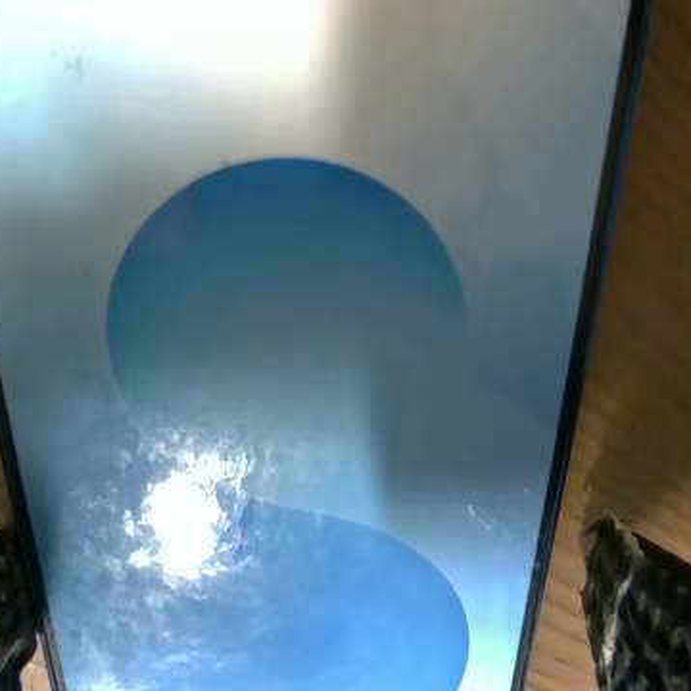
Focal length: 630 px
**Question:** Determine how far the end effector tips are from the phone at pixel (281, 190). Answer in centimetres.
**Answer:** 5.7 cm

